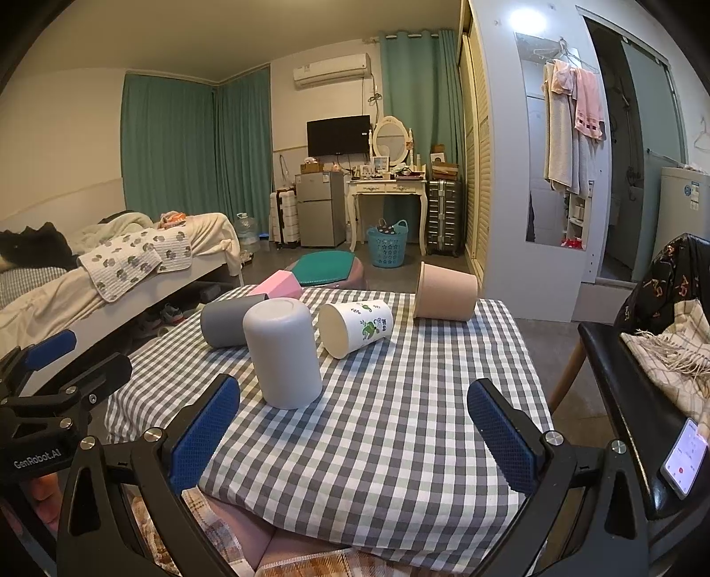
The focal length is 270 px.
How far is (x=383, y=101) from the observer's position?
234.9 centimetres

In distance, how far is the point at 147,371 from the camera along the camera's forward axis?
0.310 metres

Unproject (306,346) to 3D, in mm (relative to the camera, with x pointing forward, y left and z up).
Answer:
(254, 46, -45)

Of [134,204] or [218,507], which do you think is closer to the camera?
[218,507]

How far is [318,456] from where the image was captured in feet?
0.684

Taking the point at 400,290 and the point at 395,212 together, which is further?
the point at 395,212

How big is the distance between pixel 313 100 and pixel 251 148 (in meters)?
1.073

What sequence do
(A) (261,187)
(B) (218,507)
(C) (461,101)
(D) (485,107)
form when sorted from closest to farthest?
(B) (218,507) → (D) (485,107) → (C) (461,101) → (A) (261,187)

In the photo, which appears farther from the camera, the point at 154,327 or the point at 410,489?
the point at 154,327

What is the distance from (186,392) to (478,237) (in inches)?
80.21

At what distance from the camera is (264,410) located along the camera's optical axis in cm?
26.2

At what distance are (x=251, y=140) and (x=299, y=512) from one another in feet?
12.700

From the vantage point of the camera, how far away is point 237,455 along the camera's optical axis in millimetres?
205

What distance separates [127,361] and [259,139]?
3723mm

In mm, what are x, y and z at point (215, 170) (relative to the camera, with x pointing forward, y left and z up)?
(3240, 1996, 1839)

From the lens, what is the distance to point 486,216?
1.553 meters

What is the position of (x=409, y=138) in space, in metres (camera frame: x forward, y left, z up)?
(2.376, -0.544, 1.611)

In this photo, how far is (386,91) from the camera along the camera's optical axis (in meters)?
2.279

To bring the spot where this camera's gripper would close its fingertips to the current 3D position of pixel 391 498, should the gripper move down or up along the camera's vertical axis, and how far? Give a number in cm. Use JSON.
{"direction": "down", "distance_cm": 11.6}

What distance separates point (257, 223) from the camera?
336.8 cm

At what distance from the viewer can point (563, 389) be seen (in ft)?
1.675

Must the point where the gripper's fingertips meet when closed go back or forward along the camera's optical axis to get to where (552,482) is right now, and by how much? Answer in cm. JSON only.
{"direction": "back", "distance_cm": 8.6}

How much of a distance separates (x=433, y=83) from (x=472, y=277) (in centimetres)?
283.9

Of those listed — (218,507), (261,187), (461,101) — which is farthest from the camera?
(261,187)

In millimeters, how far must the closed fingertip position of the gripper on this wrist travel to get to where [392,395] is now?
167

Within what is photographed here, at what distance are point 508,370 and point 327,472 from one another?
239mm

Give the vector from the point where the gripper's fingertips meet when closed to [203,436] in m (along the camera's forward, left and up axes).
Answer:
(-0.056, 0.052, -0.010)
